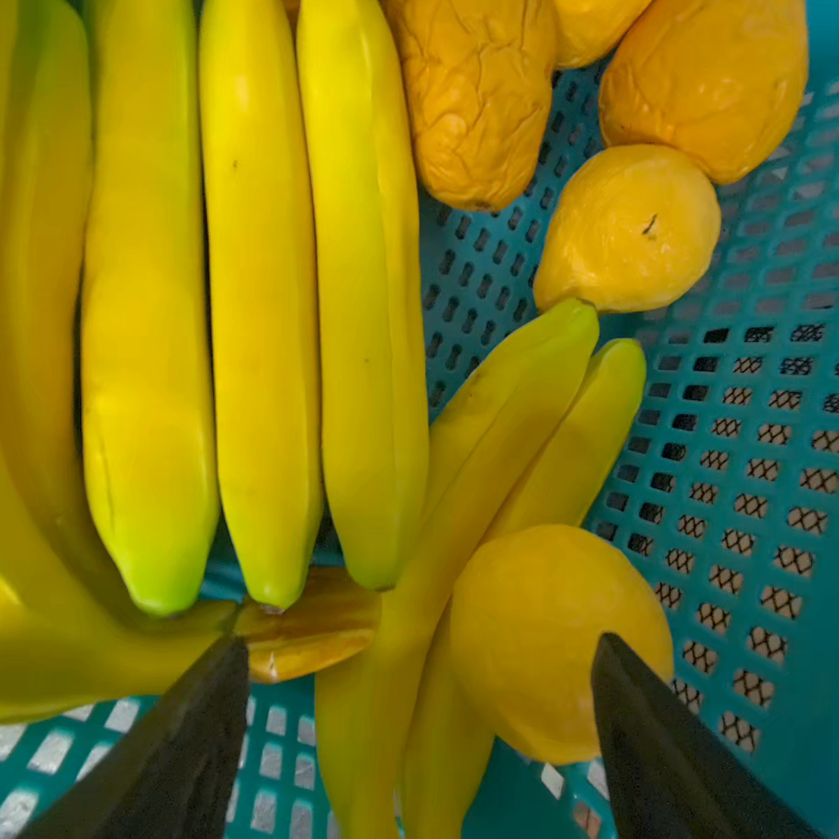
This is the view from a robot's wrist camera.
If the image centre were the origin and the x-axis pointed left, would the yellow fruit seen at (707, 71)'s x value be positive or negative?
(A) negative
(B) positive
A
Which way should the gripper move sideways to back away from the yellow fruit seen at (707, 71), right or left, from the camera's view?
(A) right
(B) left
B
